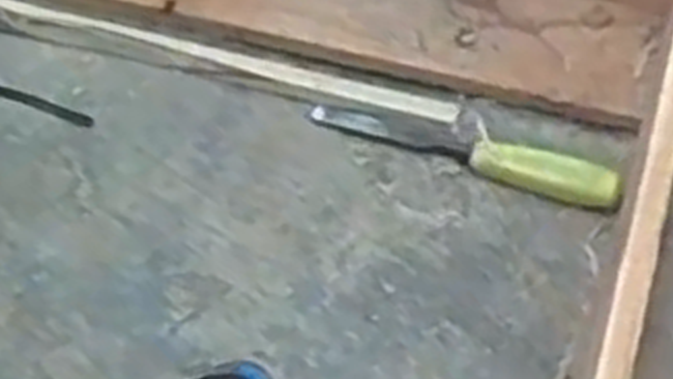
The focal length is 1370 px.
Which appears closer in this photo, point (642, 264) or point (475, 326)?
point (642, 264)

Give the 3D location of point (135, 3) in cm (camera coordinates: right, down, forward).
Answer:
(-15.0, -13.9, 103.0)

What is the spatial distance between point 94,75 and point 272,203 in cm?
16.7

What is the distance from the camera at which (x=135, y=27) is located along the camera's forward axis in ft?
3.361

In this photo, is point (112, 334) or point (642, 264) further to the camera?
point (112, 334)

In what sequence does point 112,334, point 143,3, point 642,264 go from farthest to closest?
point 143,3, point 112,334, point 642,264

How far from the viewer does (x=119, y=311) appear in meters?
0.927

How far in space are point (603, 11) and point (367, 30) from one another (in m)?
0.179

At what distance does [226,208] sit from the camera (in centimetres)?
96.9

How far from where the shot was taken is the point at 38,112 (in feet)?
3.240

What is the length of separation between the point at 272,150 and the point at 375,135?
76mm

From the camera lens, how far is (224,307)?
93.3 cm

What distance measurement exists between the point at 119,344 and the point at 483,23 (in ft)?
1.179

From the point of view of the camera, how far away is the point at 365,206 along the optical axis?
97.0 cm

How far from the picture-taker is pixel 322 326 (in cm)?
92.6

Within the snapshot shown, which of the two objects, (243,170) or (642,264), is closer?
(642,264)

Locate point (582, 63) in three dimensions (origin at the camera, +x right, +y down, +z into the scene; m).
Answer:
(0.183, -0.094, 1.013)

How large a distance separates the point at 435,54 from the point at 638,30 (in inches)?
5.98

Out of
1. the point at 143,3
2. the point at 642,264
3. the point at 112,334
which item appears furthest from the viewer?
the point at 143,3

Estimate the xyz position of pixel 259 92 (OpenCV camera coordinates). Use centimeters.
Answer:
(-5.6, -7.1, 101.0)

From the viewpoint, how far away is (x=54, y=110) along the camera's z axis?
3.257ft

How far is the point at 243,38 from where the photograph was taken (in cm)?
102.0

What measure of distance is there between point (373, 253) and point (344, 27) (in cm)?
17.9
